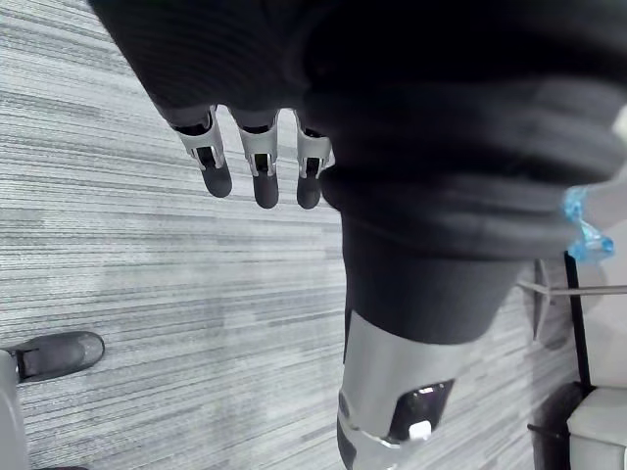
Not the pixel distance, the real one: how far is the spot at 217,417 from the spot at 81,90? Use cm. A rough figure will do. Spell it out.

Sixty-five centimetres

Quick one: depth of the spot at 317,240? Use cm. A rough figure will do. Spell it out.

Seventy-six centimetres

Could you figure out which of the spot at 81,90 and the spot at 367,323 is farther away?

The spot at 81,90

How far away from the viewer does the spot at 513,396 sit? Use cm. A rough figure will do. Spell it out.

One hundred thirty-one centimetres

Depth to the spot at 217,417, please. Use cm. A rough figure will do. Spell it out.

Fifty-eight centimetres

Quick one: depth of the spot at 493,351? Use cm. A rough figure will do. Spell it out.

One hundred twenty-five centimetres

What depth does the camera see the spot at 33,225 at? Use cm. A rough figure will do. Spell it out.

Forty-seven centimetres

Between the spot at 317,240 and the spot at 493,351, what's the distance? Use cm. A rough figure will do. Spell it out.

Ninety-nine centimetres

